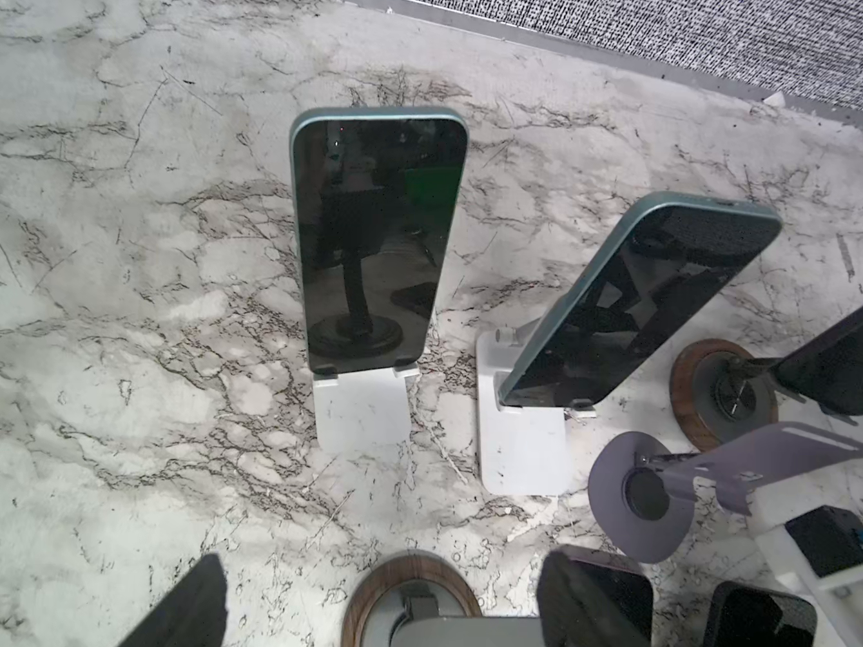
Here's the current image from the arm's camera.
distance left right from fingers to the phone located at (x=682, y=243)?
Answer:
right 12.6 cm
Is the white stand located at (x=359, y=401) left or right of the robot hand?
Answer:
left
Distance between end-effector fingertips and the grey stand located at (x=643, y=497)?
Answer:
30.2 cm
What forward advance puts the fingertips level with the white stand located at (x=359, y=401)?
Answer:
18.4 cm
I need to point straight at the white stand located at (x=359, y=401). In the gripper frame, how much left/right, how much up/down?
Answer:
left 1.1 cm, down 8.9 cm
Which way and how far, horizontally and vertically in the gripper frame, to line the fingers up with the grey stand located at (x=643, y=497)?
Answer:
right 19.6 cm, down 15.8 cm
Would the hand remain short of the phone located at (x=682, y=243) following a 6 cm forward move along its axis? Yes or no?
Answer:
yes
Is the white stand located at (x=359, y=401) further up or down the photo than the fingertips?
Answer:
up
